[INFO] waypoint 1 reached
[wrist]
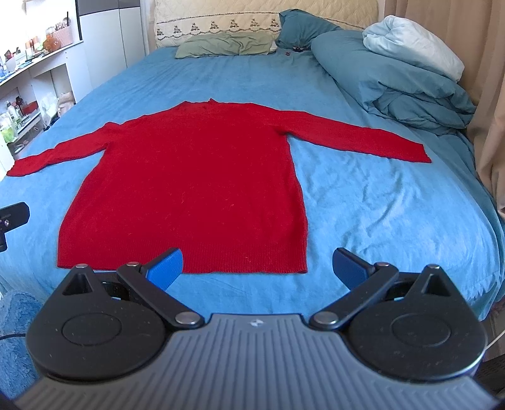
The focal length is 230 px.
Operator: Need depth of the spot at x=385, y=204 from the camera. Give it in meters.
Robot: 0.424 meters.
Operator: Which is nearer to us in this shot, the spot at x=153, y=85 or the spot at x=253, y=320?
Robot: The spot at x=253, y=320.
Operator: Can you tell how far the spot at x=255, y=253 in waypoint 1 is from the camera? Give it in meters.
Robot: 0.335 meters.
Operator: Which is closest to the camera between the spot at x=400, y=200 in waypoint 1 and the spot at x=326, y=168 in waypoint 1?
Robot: The spot at x=400, y=200 in waypoint 1.
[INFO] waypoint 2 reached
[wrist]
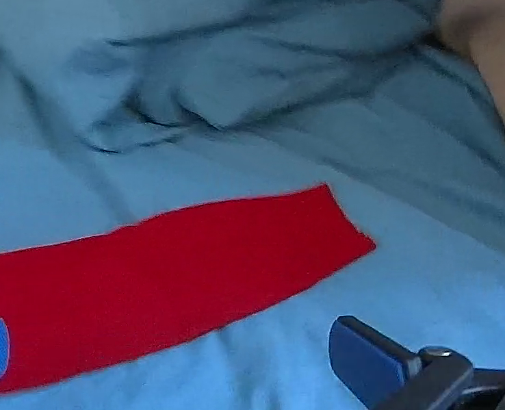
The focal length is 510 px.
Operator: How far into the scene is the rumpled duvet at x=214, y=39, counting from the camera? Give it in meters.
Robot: 0.517 meters.
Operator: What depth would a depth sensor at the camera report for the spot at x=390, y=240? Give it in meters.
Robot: 0.419 meters.
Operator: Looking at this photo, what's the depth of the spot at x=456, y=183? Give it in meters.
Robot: 0.473 meters.
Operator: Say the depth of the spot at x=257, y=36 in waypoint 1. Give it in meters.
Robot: 1.436 meters.
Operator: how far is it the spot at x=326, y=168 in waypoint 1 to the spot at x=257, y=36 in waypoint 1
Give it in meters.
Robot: 1.485 meters.
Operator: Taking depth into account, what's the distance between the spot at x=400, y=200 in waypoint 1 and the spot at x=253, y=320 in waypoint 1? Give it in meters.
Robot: 0.484 meters.
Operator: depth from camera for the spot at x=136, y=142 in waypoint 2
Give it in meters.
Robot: 0.514 meters.
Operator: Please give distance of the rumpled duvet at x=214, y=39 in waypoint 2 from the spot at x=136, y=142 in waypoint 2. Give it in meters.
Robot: 0.136 meters.
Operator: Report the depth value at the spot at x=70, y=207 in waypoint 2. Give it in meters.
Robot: 0.482 meters.
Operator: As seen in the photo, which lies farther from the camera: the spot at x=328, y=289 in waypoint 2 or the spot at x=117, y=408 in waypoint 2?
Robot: The spot at x=328, y=289 in waypoint 2.
